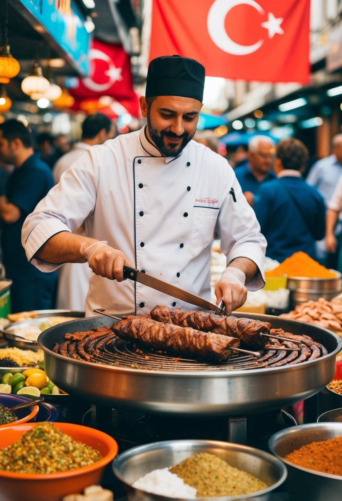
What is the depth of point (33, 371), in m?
2.875
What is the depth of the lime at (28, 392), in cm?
262.3
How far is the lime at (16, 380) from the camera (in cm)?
279.3
